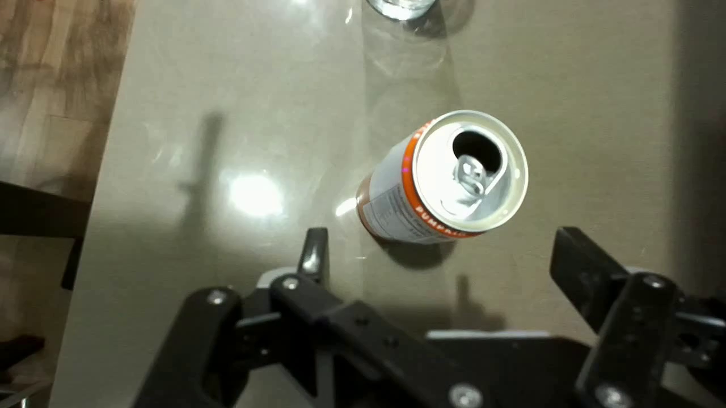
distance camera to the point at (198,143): 28.8 centimeters.
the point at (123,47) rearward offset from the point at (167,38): 86.7 centimeters.
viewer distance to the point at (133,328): 26.7 centimeters.
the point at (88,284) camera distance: 26.6 centimeters.
